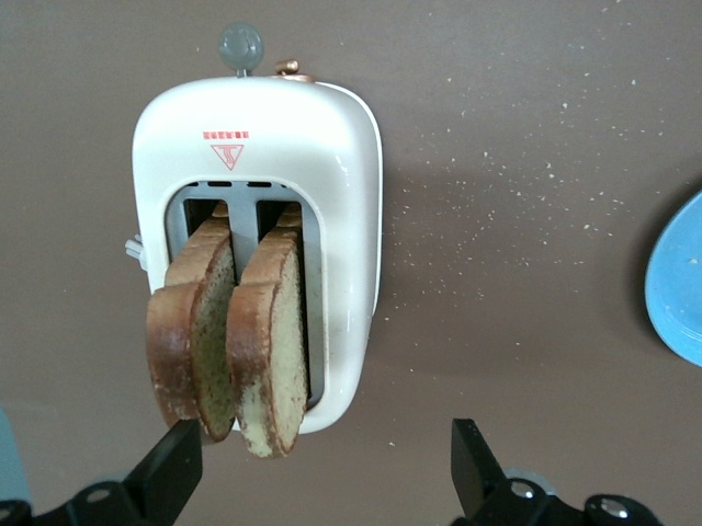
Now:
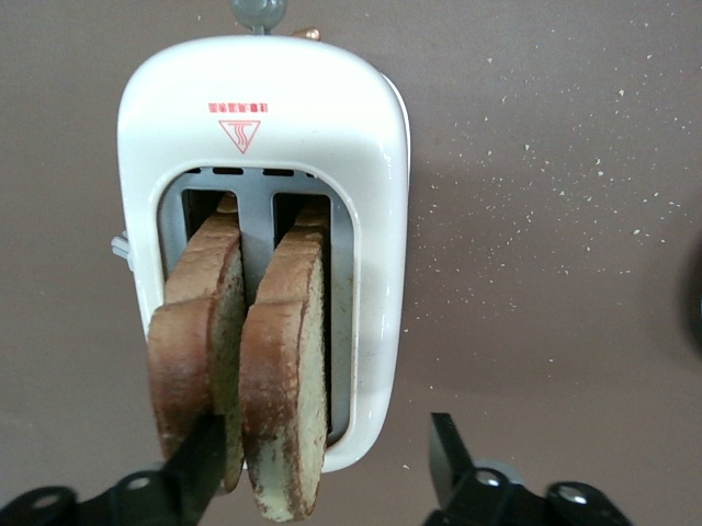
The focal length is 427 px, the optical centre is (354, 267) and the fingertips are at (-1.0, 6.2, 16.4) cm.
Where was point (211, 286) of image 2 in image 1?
[200, 274]
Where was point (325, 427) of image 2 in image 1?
[304, 392]
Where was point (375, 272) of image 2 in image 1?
[339, 262]
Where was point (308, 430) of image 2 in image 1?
[285, 387]
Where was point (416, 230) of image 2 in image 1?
[391, 229]
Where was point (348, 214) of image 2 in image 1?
[314, 215]
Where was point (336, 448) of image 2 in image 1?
[314, 411]
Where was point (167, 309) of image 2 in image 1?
[163, 290]
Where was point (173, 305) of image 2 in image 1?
[169, 287]
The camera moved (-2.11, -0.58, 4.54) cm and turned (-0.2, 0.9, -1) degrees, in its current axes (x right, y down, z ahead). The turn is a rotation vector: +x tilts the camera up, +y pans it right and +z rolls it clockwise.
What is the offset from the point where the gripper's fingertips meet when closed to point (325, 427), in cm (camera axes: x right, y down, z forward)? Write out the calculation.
Same point in image 1: (304, 392)
Lens distortion: small
Corrected for the turn = (304, 392) rotated by (0.2, -0.9, 1) degrees = (295, 390)
Parallax in y = 390 − 427 = -37 px
Pixels from centre = 390 − 267 = 123 px
Depth = (focal length × move down − pixels from centre × move ahead) ÷ parallax = (427 × (-0.58) − 123 × 4.54) ÷ (-37) = (-247.66 − 558.42) ÷ (-37) = -806.08 ÷ (-37) = 21.8 cm
Right of the camera = (x − centre x) × depth ÷ focal length = (325 − 354) × 21.8 ÷ 427 = -1.5 cm
Down from the camera = (y − centre y) × depth ÷ focal length = (427 − 267) × 21.8 ÷ 427 = 8.2 cm
From the fingertips = (right, down, depth) − fingertips = (-1.5, 8.2, 21.8) − (-1.0, 6.2, 16.4) = (-0.5, 2.0, 5.4) cm
Is that point where the fingertips would close? no
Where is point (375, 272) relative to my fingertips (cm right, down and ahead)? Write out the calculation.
Same point in image 1: (339, 262)
Lens distortion: small
Corrected for the turn = (339, 262) rotated by (0.2, -0.9, 1) degrees = (332, 260)
Parallax in x = 332 − 375 = -43 px
Pixels from centre = 332 − 354 = -22 px
Depth = (focal length × move right − pixels from centre × move ahead) ÷ parallax = (427 × (-2.11) − (-22) × 4.54) ÷ (-43) = (-900.97 − (-99.88)) ÷ (-43) = -801.09 ÷ (-43) = 18.6 cm
Right of the camera = (x − centre x) × depth ÷ focal length = (375 − 354) × 18.6 ÷ 427 = 0.9 cm
Down from the camera = (y − centre y) × depth ÷ focal length = (272 − 267) × 18.6 ÷ 427 = 0.2 cm
From the fingertips = (right, down, depth) − fingertips = (0.9, 0.2, 18.6) − (-1.0, 6.2, 16.4) = (1.9, -6.0, 2.2) cm
Is that point where the fingertips would close? no
